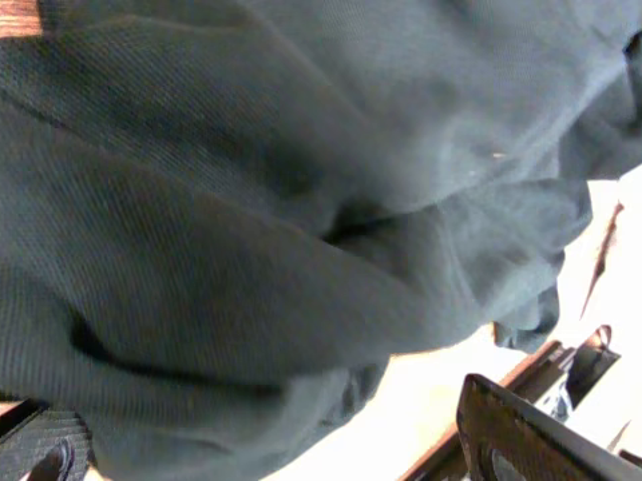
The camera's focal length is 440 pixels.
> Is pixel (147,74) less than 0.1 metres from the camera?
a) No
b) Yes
b)
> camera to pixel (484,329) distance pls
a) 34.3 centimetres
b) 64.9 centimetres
a)
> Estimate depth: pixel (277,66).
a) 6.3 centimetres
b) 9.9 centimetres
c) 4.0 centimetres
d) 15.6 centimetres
b)
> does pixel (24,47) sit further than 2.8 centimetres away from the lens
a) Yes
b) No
a)
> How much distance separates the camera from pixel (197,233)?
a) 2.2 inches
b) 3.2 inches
b)
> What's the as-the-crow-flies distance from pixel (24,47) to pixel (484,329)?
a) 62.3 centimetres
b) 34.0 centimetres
b)
